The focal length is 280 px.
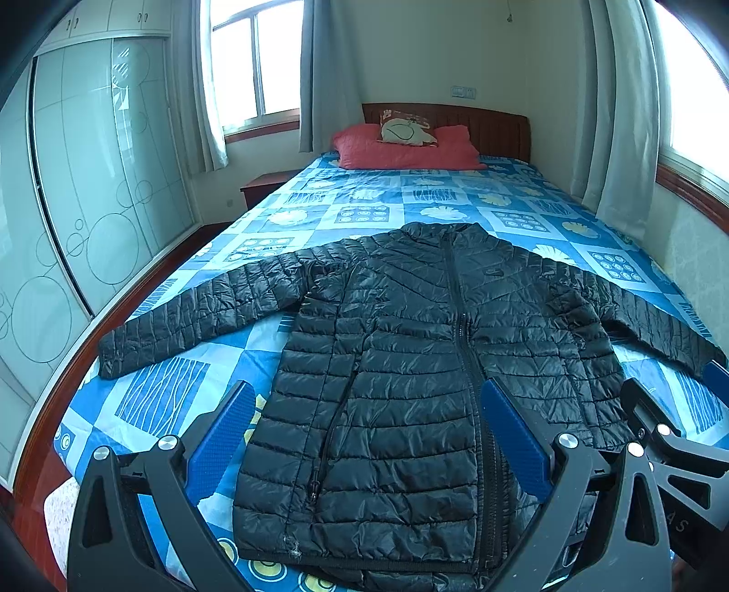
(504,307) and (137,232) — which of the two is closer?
(504,307)

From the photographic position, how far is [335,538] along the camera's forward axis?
17.7 centimetres

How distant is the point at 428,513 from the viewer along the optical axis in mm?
192

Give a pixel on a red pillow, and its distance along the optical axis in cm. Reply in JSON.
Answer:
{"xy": [406, 148], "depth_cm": 134.0}

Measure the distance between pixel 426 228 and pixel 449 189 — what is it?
47.6 cm

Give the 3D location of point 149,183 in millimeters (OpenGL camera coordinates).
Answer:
(-1729, 958, -1529)

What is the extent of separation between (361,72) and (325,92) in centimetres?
30.2

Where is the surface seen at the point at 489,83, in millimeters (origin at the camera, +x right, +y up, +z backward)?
(822, 1508, -1311)

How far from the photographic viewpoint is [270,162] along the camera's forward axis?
72.78 inches

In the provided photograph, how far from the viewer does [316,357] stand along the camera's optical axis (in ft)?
1.177

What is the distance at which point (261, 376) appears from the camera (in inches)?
14.01

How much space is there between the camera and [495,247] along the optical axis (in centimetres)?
58.2

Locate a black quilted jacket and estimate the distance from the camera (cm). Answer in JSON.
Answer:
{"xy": [392, 364], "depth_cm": 33.9}

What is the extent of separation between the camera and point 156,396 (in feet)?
1.029

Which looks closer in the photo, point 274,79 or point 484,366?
point 484,366

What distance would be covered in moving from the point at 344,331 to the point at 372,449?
0.180m

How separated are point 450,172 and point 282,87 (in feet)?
4.991

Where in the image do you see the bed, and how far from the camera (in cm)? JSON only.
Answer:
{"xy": [319, 191], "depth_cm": 103.9}

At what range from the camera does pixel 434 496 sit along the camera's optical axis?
0.673ft
